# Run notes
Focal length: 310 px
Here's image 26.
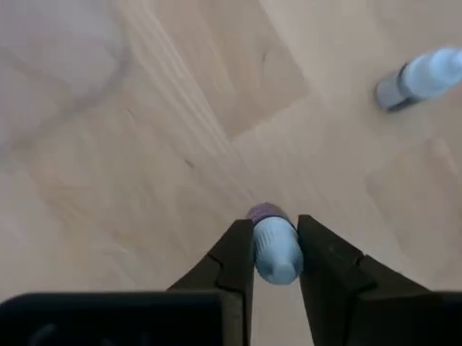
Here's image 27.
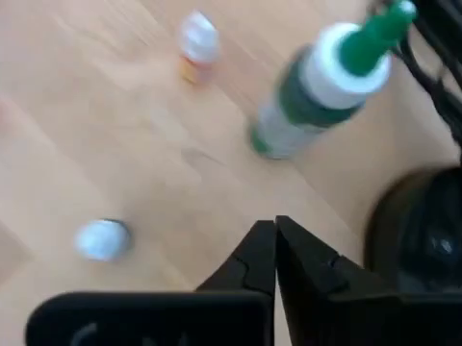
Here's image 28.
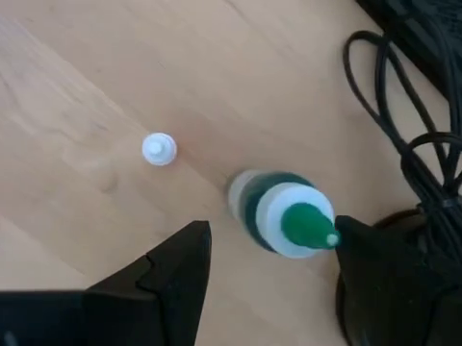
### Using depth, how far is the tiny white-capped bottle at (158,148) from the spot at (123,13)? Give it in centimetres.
9.5 cm or so.

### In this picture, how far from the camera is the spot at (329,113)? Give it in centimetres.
The depth is 20.4 cm.

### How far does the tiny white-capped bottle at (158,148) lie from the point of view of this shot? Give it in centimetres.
It's 15.3 cm away.

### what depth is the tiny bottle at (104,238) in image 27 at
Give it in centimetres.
About 13.2 cm.

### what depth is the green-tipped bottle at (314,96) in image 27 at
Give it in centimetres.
Roughly 11.9 cm from the viewpoint.

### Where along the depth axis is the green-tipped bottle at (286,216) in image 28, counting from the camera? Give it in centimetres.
Its depth is about 10.5 cm.

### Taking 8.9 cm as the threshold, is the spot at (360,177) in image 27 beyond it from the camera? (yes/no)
Yes

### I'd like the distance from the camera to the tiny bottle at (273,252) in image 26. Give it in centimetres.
It's 8.8 cm away.

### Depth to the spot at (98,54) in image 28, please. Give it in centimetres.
The camera is 18.8 cm from the spot at (98,54) in image 28.

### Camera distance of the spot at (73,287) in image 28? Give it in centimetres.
The depth is 19.3 cm.

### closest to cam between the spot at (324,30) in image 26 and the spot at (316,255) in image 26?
The spot at (316,255) in image 26 is nearer the lens.

